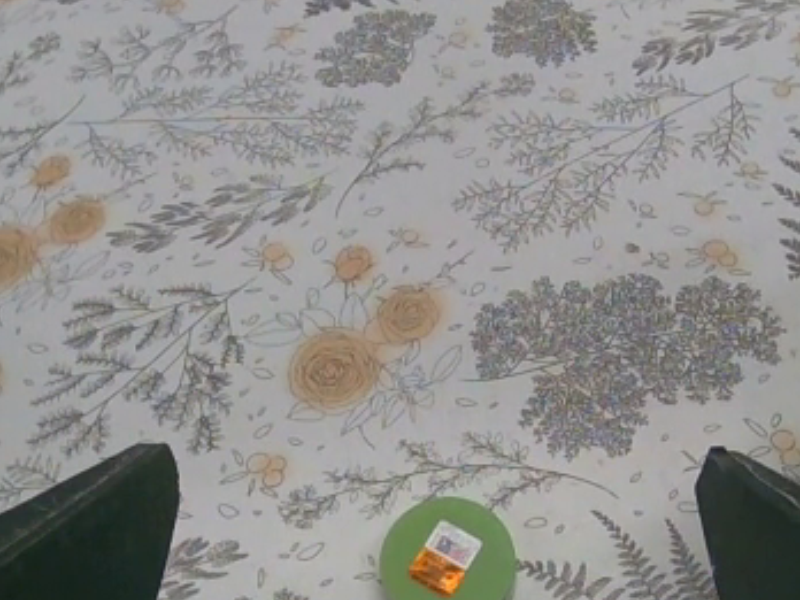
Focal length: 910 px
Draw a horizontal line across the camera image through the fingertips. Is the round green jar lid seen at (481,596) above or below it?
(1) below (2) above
1

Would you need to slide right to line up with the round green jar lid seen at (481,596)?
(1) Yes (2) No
1

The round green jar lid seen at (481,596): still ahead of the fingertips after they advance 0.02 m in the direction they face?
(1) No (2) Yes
2

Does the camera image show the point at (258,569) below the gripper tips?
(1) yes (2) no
1

